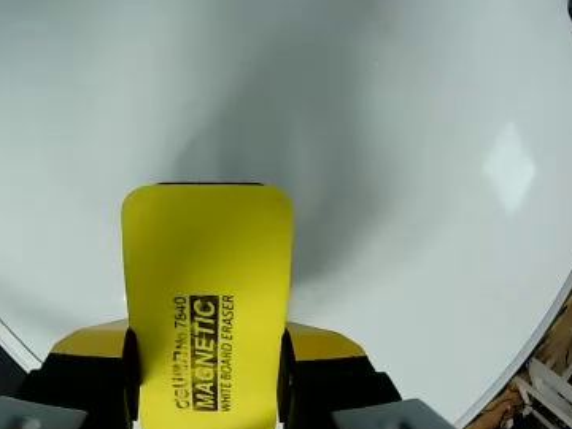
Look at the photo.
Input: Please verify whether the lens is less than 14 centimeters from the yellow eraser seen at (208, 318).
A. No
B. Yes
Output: B
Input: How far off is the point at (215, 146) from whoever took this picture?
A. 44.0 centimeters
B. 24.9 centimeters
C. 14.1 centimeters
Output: C
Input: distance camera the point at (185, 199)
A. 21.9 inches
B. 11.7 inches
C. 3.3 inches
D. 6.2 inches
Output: C
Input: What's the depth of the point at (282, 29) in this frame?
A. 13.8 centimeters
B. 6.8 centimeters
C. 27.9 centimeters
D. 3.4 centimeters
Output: A
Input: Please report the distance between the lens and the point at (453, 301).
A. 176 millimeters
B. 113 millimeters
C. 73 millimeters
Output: A
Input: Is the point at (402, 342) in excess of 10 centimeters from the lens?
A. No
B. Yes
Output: B
